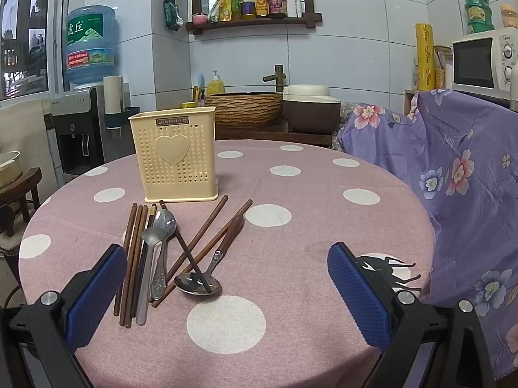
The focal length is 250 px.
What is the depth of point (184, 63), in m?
1.36
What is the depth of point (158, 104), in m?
1.17
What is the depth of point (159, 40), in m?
1.09
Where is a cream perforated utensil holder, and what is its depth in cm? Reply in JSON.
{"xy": [175, 141], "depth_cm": 39.5}
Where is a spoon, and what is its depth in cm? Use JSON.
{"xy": [189, 283], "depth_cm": 23.1}
